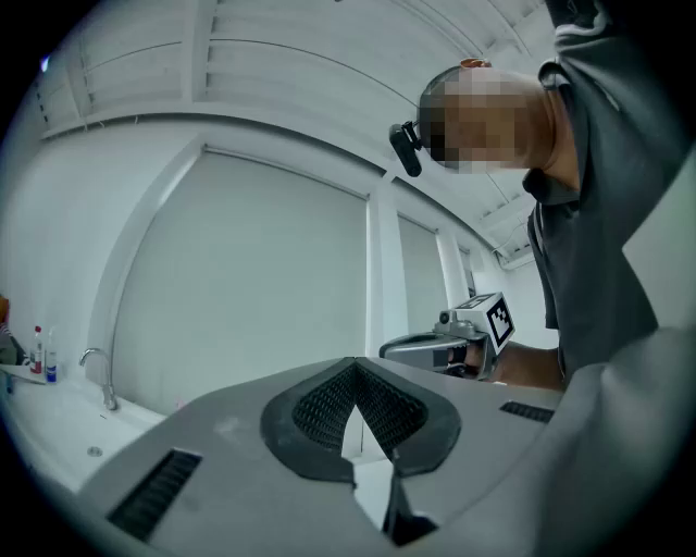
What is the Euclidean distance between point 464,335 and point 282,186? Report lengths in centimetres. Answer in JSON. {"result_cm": 136.8}
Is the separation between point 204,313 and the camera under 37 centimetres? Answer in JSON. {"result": false}
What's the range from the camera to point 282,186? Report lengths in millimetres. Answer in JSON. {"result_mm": 1099}
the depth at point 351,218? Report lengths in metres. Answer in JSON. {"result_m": 1.290}
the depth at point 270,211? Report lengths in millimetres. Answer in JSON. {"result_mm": 1001}
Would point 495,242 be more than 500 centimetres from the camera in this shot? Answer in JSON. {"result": false}
